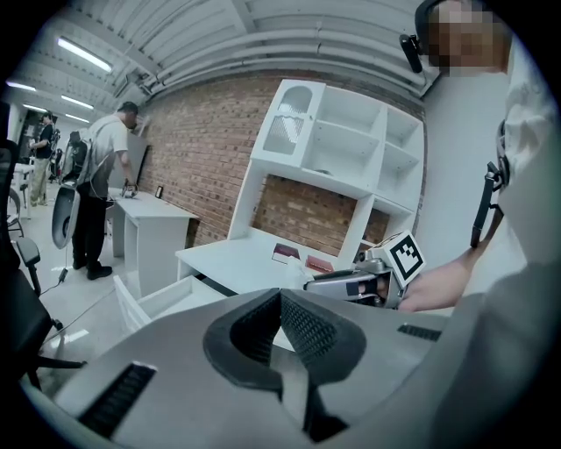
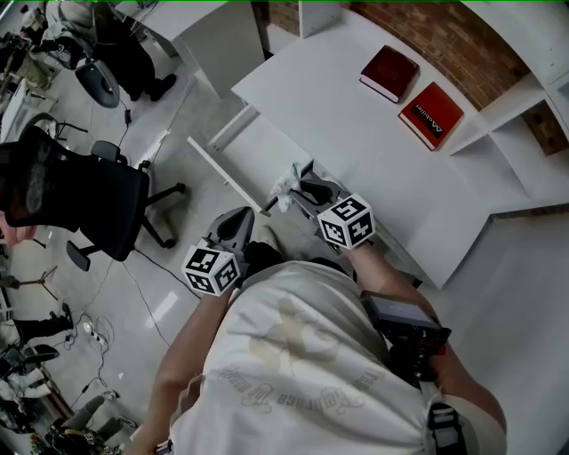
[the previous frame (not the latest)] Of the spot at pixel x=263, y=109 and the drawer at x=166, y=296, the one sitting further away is the spot at pixel x=263, y=109.
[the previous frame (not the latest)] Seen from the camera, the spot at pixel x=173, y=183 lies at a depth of 128 centimeters.
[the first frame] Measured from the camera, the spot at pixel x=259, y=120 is 104 centimeters away.
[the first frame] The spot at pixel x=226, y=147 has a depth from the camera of 111 centimeters.
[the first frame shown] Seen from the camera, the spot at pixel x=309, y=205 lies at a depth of 98 centimeters.
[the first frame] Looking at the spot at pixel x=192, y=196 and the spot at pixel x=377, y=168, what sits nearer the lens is the spot at pixel x=377, y=168.
